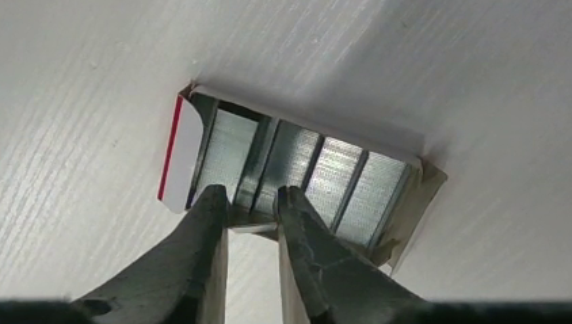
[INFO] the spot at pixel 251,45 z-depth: 15.7 cm
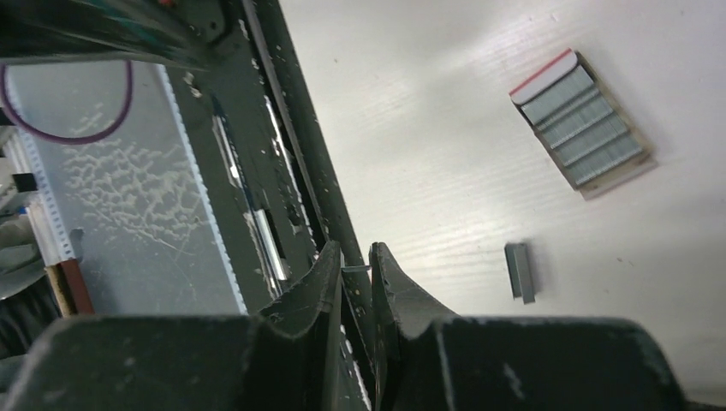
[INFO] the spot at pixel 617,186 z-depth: 20.8 cm
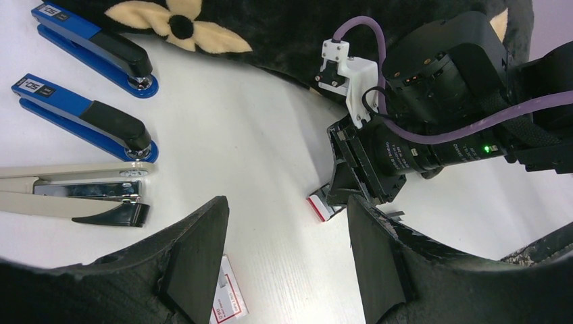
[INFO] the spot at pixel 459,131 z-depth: 21.6 cm
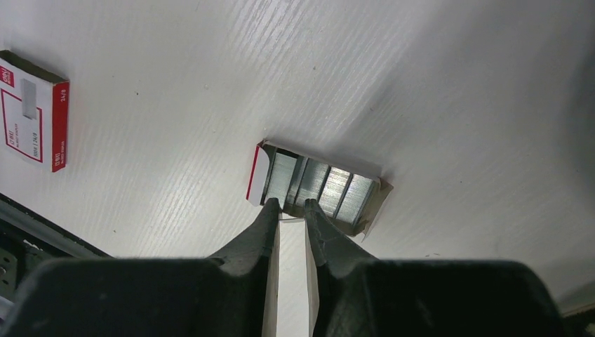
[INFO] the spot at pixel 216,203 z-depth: 20.2 cm
